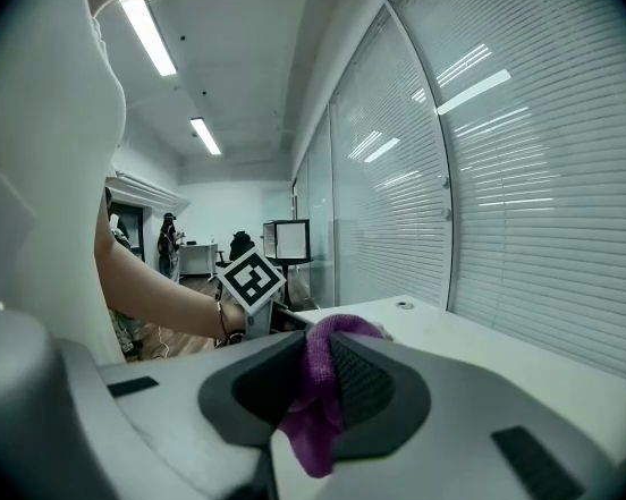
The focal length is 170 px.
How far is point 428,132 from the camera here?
1.626 feet

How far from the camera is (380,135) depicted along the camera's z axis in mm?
781

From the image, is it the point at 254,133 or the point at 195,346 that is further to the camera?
the point at 254,133

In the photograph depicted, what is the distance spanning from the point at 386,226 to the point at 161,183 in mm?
4674

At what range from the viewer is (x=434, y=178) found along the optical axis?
20.10 inches

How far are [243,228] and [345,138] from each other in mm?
3776

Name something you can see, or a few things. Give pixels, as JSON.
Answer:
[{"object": "cloth", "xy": [321, 405]}]

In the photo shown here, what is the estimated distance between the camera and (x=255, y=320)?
196mm

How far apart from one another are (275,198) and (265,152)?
1374 millimetres

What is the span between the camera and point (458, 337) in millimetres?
327

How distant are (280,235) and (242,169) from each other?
3.439m

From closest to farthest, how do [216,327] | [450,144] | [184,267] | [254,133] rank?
[216,327] < [450,144] < [254,133] < [184,267]

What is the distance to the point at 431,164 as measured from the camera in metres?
0.514

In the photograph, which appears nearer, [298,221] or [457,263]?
[457,263]

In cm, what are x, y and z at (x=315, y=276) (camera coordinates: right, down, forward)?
(3.9, 36.4, 236.3)

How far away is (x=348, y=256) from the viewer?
129.7 centimetres

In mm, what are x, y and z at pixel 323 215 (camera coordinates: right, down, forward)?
(118, -375, 1865)

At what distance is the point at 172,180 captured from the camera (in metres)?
3.495
